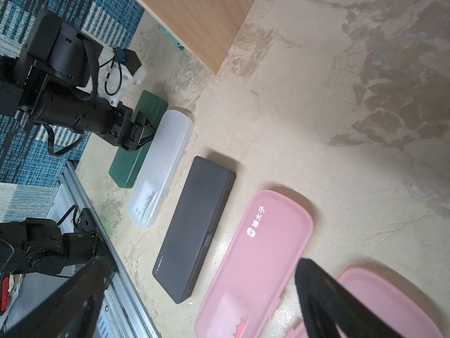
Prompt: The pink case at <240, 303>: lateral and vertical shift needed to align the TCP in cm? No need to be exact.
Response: 5 centimeters to the right and 17 centimeters down should do it.

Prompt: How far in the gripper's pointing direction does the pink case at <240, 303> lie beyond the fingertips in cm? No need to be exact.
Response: That'd be 8 centimeters.

